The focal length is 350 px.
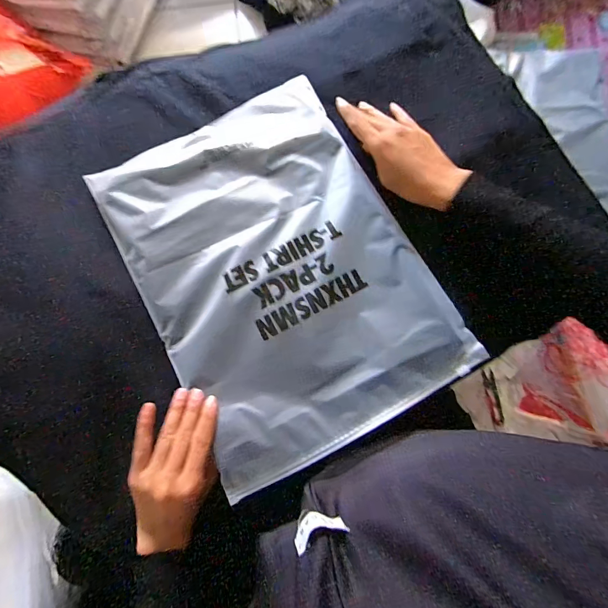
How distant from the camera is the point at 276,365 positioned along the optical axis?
0.365m

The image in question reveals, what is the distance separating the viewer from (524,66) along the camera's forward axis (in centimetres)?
76.0

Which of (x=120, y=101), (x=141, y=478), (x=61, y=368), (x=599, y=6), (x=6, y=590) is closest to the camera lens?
(x=141, y=478)

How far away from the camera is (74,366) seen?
1.322 feet

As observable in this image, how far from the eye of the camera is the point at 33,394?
36.8cm

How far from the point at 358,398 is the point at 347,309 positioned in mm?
93

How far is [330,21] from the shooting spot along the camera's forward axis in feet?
1.509

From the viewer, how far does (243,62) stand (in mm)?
462

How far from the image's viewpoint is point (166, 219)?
1.299 feet

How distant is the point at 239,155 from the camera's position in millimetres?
412

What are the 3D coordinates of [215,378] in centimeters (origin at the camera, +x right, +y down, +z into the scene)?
(-9.1, 7.7, 36.2)

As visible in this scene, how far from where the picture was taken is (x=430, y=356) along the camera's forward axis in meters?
0.359

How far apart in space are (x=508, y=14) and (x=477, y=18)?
0.146 metres

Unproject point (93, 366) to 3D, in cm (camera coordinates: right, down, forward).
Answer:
(-25.0, 7.4, 41.7)

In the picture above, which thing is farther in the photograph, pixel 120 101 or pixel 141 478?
pixel 120 101

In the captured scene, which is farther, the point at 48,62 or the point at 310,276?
the point at 48,62

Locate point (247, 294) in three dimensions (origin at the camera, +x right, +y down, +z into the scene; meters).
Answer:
(-0.061, -0.010, 0.380)

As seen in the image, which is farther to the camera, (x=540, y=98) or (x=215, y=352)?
(x=540, y=98)

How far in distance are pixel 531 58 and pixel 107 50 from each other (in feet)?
3.047

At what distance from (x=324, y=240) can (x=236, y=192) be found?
0.389ft

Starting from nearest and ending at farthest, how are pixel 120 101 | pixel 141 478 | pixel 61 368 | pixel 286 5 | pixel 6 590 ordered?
1. pixel 141 478
2. pixel 61 368
3. pixel 120 101
4. pixel 6 590
5. pixel 286 5

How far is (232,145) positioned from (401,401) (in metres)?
0.343

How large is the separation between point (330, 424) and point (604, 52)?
42.28 inches
